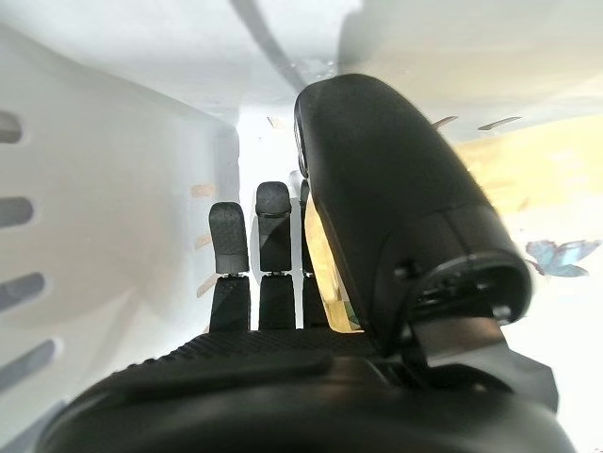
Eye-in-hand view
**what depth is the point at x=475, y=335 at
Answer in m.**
About 0.050 metres.

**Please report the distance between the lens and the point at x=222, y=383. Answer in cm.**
About 5.2 centimetres.

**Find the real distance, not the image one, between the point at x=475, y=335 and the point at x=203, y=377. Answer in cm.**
About 4.9 centimetres.

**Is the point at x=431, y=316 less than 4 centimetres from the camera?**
Nope.

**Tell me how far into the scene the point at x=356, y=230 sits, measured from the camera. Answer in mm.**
About 57 millimetres.

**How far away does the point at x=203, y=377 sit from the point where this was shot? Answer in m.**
About 0.053 metres.

